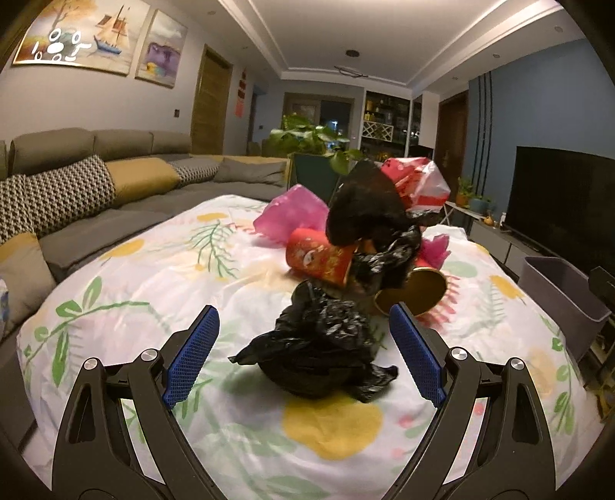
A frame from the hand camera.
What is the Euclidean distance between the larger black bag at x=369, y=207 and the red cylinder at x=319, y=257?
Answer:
3.0 inches
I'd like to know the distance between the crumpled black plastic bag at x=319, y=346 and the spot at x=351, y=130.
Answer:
199.3 inches
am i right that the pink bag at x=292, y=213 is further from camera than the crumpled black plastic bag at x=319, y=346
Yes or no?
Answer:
Yes
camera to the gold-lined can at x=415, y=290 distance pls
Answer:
8.8 inches
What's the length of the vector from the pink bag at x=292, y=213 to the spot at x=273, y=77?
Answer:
196.0 inches
